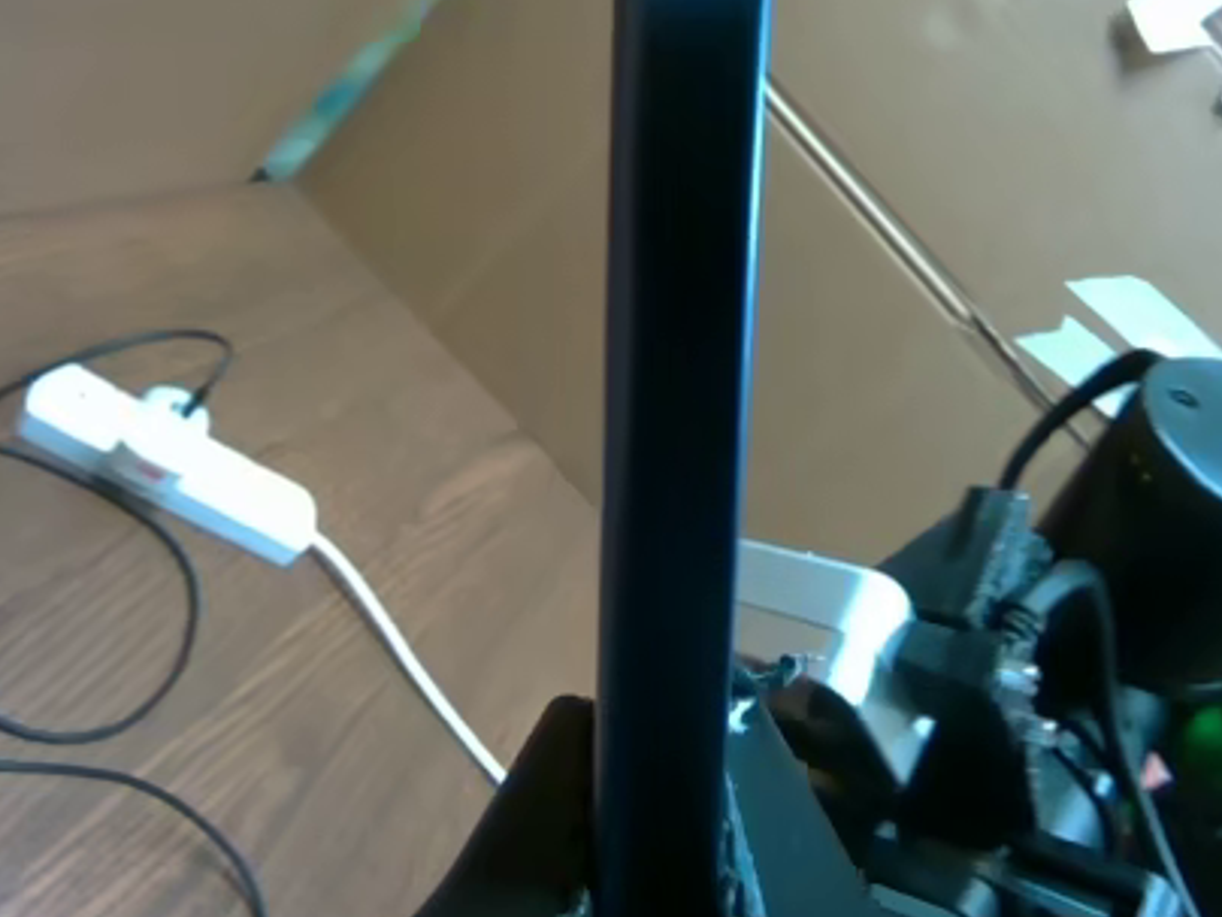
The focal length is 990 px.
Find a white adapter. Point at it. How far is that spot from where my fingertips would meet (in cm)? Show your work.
Where the fingertips would meet: at (606, 742), depth ~ 9.5 cm
White adapter: at (125, 440), depth ~ 61.5 cm
Ahead = object depth - fingertip depth = 61.5 - 9.5 = 52.0 cm
Right of the fingertips ~ -30.8 cm
Down from the fingertips ~ -0.5 cm
Distance = sqrt(ahead**2 + right**2 + down**2) = sqrt(52.0**2 + (-30.8)**2 + (-0.5)**2) = 60.4 cm
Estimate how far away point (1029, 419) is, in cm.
96.4
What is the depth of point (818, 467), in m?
1.030
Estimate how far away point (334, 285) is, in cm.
101.4
